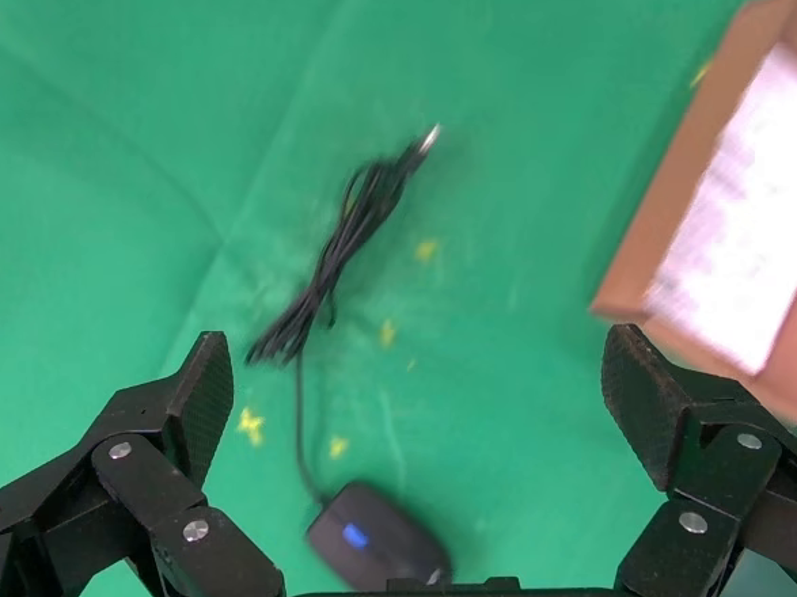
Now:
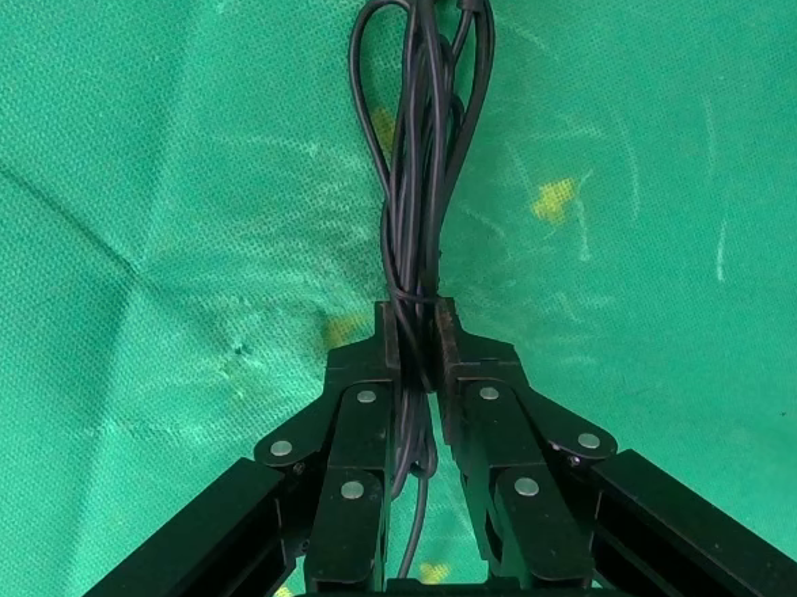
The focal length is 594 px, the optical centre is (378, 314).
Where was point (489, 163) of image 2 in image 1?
[395, 225]
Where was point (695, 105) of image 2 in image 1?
[501, 216]
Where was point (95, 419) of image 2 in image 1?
[186, 311]
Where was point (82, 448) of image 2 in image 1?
[176, 325]
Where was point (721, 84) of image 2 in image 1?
[514, 209]
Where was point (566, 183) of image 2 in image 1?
[434, 243]
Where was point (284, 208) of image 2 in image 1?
[296, 227]
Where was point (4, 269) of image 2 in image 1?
[167, 230]
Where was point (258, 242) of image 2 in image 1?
[281, 241]
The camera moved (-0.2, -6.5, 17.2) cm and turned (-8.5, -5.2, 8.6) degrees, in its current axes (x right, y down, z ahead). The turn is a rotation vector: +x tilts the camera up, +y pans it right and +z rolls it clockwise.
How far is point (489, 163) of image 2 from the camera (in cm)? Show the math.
Same point in image 1: (395, 225)
Lens distortion: small
Corrected for the turn = (395, 225) rotated by (8.5, 5.2, -8.6) degrees = (430, 126)
Parallax in x = 430 - 489 = -59 px
Pixels from centre = 430 - 378 = 52 px
Depth = (focal length * move right - pixels from centre * move ahead) / parallax = (594 * (-0.2) - 52 * 17.2) / (-59) = (-118.8 - 894.4) / (-59) = -1013.2 / (-59) = 17.2 cm
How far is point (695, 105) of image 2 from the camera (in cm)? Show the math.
Same point in image 1: (501, 216)
Lens distortion: small
Corrected for the turn = (501, 216) rotated by (8.5, 5.2, -8.6) degrees = (540, 96)
Parallax in x = 540 - 695 = -155 px
Pixels from centre = 540 - 378 = 162 px
Depth = (focal length * move right - pixels from centre * move ahead) / parallax = (594 * (-0.2) - 162 * 17.2) / (-155) = (-118.8 - 2786.4) / (-155) = -2905.2 / (-155) = 18.7 cm
